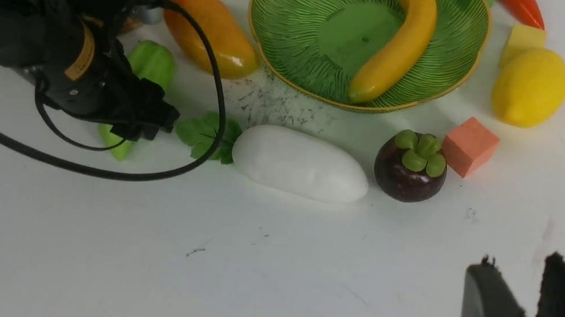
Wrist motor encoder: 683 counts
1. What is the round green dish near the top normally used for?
It is normally used for holding or serving food.
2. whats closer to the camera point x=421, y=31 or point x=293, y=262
point x=293, y=262
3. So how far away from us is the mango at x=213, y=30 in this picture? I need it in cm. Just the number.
54
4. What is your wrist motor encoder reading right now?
My wrist motor encoder reads 683 counts.
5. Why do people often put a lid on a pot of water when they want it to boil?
A lid traps heat so the water boils faster.
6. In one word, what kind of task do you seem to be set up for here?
Manipulation
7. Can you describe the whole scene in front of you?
I see a white tabletop with fruit- and vegetable-shaped items and a couple of coloured blocks spread across it. A green dish near the top holds a curved yellow item, and a black robot arm with a cable reaches in from the upper left. Dark gripper fingertips show at the lower right.
